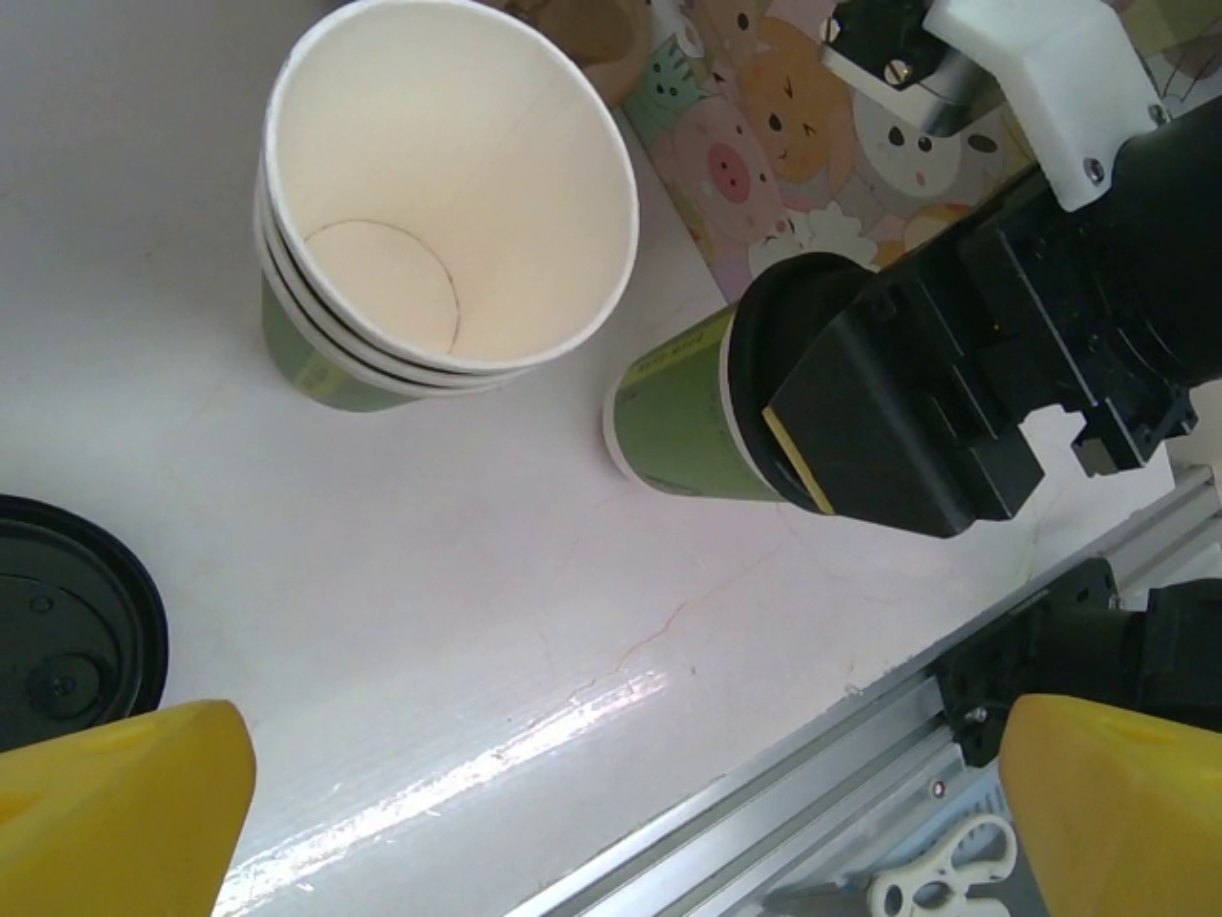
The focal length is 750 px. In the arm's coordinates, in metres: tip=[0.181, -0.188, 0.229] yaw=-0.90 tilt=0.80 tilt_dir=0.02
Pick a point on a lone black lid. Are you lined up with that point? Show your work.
Lone black lid: pixel (67, 621)
Going straight down, the gripper lands at: (317, 635)
Error right in the image ≈ -0.073 m
Error up in the image ≈ 0.009 m
Image right, in the arm's axes = (cos(yaw), sin(yaw)) = (cos(-0.90), sin(-0.90)) = (0.622, -0.783)
Image up, in the arm's axes = (-sin(yaw), cos(yaw)) = (0.783, 0.622)
Move = error right · image right + error up · image up = -0.073 · (0.622, -0.783) + 0.009 · (0.783, 0.622) = (-0.038, 0.063) m
Target = tip + move = (0.181, -0.188) + (-0.038, 0.063) = (0.143, -0.125) m
Distance to move = √((-0.038)² + 0.063²) = 0.074 m
Lined up (within 0.02 m)? 0.074 ≥ 0.02, so no
